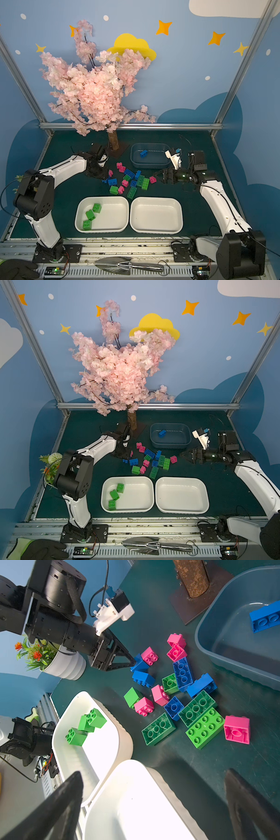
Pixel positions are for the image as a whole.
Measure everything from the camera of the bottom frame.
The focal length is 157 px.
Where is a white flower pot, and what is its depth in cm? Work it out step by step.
Position in the image: (68, 667)
Endpoints: (53, 659), (84, 670)
Size in the image = √((84 − 53)² + (670 − 659)²) = 33 px
Physical size ≈ 11.0 cm
Depth = focal length × physical size ÷ size in the image = 157 × 11.0 ÷ 33 = 52.3 cm
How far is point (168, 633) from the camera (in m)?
0.421
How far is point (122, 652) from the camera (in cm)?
35.5
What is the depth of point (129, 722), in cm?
38.5
